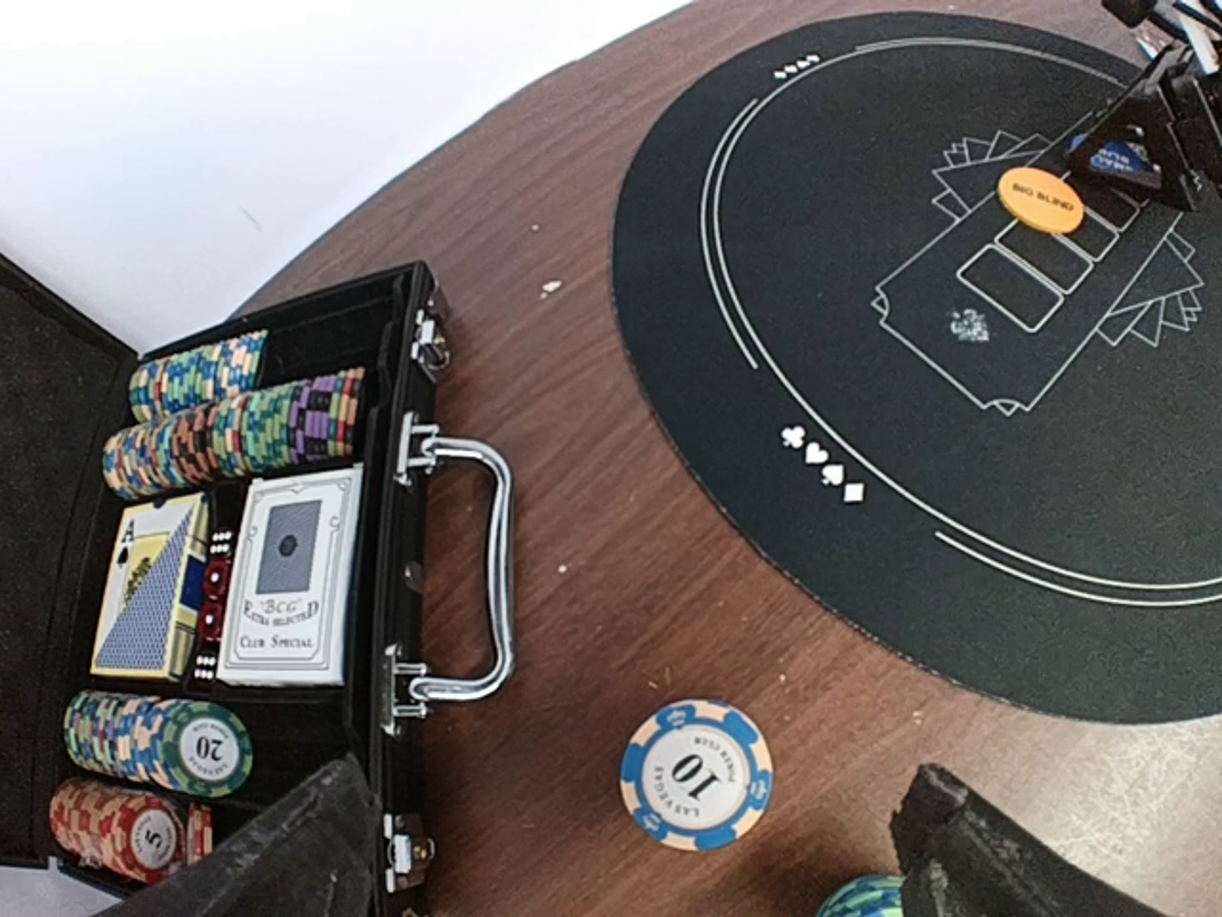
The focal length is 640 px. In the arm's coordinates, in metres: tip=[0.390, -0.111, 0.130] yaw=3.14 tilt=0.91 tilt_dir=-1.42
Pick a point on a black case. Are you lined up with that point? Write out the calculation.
Black case: pixel (79, 409)
Going straight down, the gripper lands at: (687, 799)
Gap right in the image: about -0.330 m
Gap up in the image: about 0.162 m
Image right, in the arm's axes = (cos(yaw), sin(yaw)) = (cos(3.14), sin(3.14)) = (-1.000, 0.002)
Image up, in the arm's axes = (-sin(yaw), cos(yaw)) = (-0.002, -1.000)
Move = gap right * image right + gap up * image up = -0.330 * (-1.000, 0.002) + 0.162 * (-0.002, -1.000) = (0.330, -0.163) m
Target = tip + move = (0.390, -0.111) + (0.330, -0.163) = (0.720, -0.274) m
Distance to move = sqrt(0.330^2 + (-0.163)^2) = 0.368 m
Lined up (within 0.02 m)? 0.368 >= 0.02, so no
